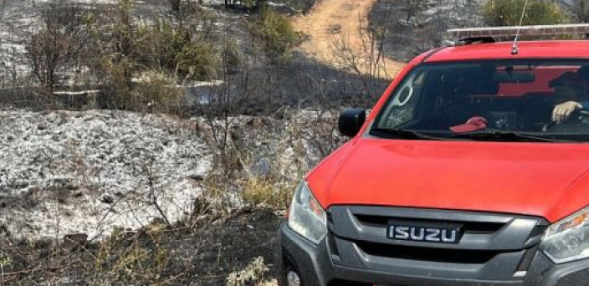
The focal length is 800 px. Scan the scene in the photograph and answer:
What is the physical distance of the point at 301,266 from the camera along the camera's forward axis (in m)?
3.79

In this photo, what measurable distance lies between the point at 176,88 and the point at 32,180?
5586 mm

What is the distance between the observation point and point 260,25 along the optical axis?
34.6 m

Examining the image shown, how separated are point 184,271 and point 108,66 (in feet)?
46.6

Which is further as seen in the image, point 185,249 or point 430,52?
point 185,249

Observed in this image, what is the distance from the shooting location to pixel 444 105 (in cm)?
487

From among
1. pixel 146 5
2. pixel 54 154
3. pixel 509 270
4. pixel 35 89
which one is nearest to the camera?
pixel 509 270

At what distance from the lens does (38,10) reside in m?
32.9

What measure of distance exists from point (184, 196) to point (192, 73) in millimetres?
10848

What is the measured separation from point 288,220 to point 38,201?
9878 mm

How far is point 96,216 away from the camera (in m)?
11.7

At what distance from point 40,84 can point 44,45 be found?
100 centimetres

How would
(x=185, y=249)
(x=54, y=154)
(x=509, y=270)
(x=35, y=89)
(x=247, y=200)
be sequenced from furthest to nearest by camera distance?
(x=35, y=89) > (x=54, y=154) > (x=247, y=200) > (x=185, y=249) > (x=509, y=270)

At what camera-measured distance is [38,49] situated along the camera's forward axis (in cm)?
2046

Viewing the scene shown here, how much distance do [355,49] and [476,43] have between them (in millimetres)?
30877

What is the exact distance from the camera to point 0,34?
28568 millimetres

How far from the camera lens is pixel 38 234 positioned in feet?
38.4

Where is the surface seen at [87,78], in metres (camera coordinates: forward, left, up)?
(20.49, 5.41, 1.68)

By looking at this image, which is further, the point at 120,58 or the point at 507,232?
the point at 120,58

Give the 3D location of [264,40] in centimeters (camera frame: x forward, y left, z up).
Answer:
(3154, 119, 403)

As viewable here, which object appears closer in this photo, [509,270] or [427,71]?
[509,270]

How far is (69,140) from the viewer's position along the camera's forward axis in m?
15.2

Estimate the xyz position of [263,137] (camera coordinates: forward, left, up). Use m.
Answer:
(15.90, 0.62, 0.11)
